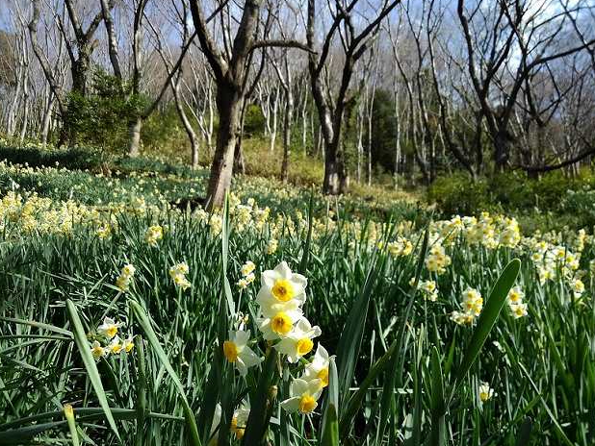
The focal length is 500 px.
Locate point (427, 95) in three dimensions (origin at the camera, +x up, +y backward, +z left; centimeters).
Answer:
(788, -3077, -806)

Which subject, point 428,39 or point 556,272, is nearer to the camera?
point 556,272

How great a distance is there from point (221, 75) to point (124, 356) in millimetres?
5562

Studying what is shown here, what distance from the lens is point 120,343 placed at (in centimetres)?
112

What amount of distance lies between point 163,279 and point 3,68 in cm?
3758

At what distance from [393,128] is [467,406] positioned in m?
31.9

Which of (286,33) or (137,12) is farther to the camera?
(286,33)

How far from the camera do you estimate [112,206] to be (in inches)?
153

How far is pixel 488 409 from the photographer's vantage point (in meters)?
1.12

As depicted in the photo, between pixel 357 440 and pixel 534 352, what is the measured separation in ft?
1.72

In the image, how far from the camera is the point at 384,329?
1697mm

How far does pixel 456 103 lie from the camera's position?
30526 millimetres

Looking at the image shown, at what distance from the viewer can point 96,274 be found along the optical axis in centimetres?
213

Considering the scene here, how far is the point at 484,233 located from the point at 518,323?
2.65 feet

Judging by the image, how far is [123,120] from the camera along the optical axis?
1267cm

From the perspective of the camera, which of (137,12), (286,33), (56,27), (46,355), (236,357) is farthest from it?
(56,27)

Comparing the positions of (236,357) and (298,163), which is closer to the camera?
(236,357)

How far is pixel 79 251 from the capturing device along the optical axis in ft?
7.36

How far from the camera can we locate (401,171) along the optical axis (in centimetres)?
3140

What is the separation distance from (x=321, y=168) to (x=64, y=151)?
12.7 metres

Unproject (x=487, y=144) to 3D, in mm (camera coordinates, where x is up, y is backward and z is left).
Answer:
(4566, -28972, -11065)

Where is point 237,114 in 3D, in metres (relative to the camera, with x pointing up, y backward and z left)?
(1.41, -6.51, 0.79)

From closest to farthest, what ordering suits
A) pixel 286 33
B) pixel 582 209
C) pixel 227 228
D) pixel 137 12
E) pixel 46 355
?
pixel 227 228, pixel 46 355, pixel 582 209, pixel 137 12, pixel 286 33
